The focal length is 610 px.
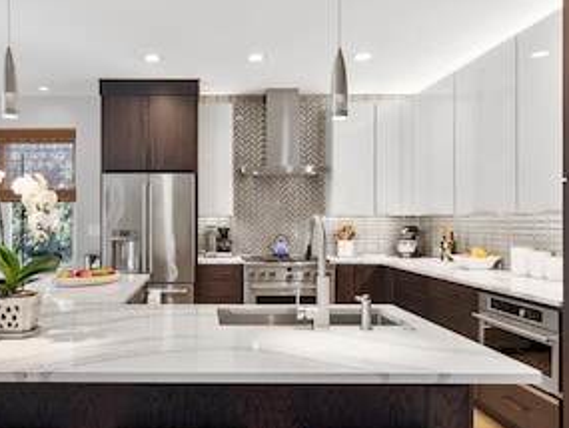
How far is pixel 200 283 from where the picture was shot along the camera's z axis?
5.71 m

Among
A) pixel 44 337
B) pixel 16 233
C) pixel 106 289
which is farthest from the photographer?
pixel 16 233

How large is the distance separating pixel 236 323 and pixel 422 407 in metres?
0.85

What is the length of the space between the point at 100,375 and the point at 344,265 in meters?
4.34

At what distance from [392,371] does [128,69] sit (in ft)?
13.5

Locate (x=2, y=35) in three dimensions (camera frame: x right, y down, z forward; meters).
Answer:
(-1.96, -1.24, 3.97)

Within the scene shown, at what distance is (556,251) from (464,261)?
31.1 inches

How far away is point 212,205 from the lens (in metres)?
6.02

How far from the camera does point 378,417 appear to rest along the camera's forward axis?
2.00 metres

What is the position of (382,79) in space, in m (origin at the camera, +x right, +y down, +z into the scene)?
(0.85, -1.22, 5.69)

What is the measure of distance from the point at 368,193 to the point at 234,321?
12.5ft

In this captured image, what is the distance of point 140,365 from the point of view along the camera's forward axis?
5.27ft

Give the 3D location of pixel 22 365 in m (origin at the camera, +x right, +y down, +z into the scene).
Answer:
(-0.70, 0.41, 1.56)

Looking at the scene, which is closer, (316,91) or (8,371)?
(8,371)

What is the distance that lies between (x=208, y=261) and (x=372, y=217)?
1.80 meters

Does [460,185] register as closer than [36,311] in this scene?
No

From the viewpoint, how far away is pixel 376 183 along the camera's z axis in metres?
6.23

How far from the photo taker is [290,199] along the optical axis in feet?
21.1

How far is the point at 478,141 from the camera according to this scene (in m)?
4.67

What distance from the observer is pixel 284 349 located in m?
1.86

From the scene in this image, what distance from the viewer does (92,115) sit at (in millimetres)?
6247

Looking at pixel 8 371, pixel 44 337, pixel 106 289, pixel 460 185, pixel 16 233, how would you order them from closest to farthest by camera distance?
1. pixel 8 371
2. pixel 44 337
3. pixel 106 289
4. pixel 460 185
5. pixel 16 233
